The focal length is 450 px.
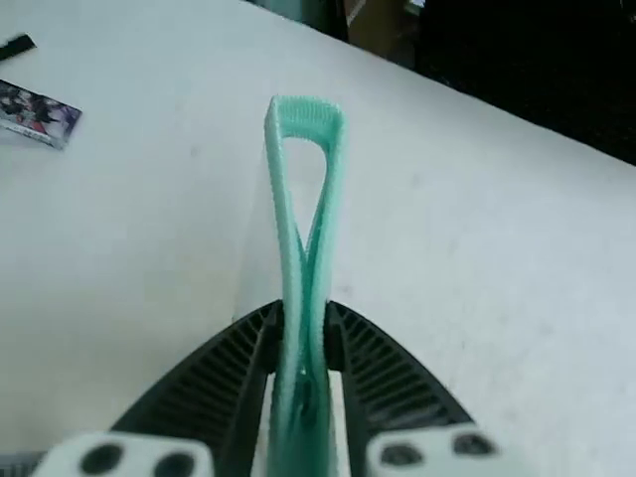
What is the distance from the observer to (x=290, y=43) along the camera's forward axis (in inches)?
20.27

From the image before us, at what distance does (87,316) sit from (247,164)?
19.9cm

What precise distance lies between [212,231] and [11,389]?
0.667ft

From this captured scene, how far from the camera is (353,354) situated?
0.108 m

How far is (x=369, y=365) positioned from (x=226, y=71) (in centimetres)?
46.8

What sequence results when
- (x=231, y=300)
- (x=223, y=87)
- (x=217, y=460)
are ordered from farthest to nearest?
(x=223, y=87) > (x=231, y=300) > (x=217, y=460)

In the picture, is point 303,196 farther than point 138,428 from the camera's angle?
Yes

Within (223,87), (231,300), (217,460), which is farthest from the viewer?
(223,87)

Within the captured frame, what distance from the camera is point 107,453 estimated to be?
0.234ft

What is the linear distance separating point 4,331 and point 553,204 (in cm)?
49.9

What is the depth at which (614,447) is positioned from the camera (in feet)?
1.088

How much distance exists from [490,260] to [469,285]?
0.031 metres

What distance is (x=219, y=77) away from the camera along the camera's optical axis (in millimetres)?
496

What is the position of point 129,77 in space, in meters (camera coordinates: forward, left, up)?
(0.500, 0.221, 0.180)

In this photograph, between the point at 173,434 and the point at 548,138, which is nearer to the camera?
the point at 173,434

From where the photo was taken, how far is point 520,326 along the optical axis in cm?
37.2

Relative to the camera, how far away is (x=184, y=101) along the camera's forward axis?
0.483 meters

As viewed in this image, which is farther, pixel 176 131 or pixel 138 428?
pixel 176 131

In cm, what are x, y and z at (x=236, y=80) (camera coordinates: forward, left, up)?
(49.4, 10.2, 17.4)

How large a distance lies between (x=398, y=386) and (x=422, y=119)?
16.13 inches

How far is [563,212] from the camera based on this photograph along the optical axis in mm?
417

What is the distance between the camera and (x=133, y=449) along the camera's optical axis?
0.235 ft

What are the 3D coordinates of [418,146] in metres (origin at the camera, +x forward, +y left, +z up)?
(0.451, -0.091, 0.093)
